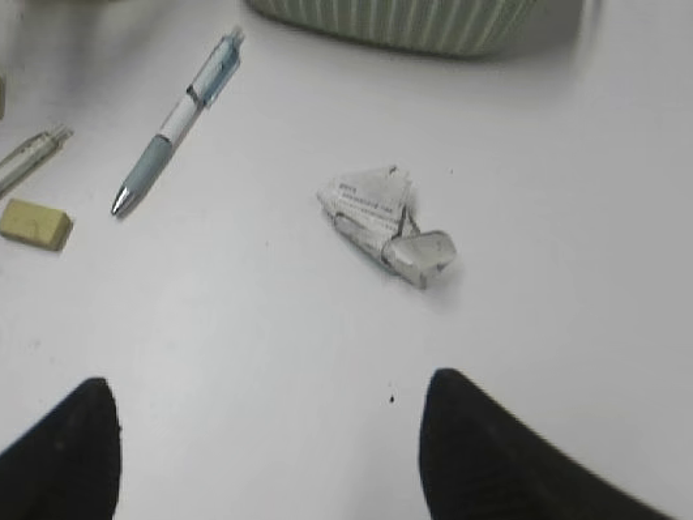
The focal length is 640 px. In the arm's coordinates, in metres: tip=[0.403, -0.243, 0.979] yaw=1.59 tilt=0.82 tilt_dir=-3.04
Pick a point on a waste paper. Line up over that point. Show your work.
Waste paper: at (388, 224)
Spot straight below the gripper: (300, 498)
Offset right in the picture ≈ 0.050 m
Offset up in the picture ≈ 0.133 m
Picture right, in the arm's axes = (cos(yaw), sin(yaw)) = (cos(1.59), sin(1.59)) = (-0.019, 1.000)
Picture up, in the arm's axes = (-sin(yaw), cos(yaw)) = (-1.000, -0.019)
Move = offset right × picture right + offset up × picture up = 0.050 × (-0.019, 1.000) + 0.133 × (-1.000, -0.019) = (-0.134, 0.047) m
New position = tip + move = (0.403, -0.243) + (-0.134, 0.047) = (0.269, -0.196) m
Distance to move = √((-0.134)² + 0.047²) = 0.142 m
Lined up already (within 0.02 m)? 0.142 ≥ 0.02, so no
